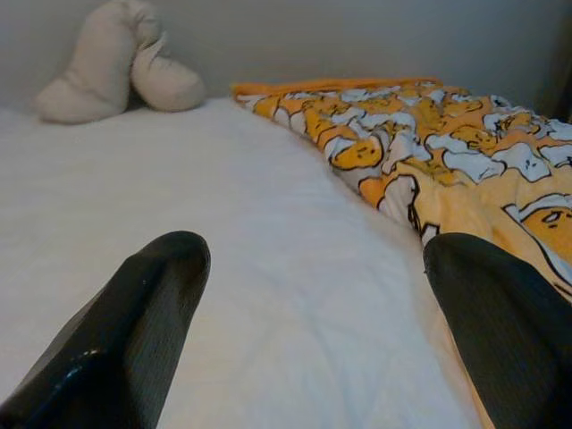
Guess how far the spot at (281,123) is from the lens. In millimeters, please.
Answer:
932
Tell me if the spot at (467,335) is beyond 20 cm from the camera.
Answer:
Nope.
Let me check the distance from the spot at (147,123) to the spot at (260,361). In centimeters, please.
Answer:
82.0
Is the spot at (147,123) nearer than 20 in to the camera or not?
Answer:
Nope.
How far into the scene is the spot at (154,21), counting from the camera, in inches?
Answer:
40.1
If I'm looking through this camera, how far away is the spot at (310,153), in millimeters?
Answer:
778
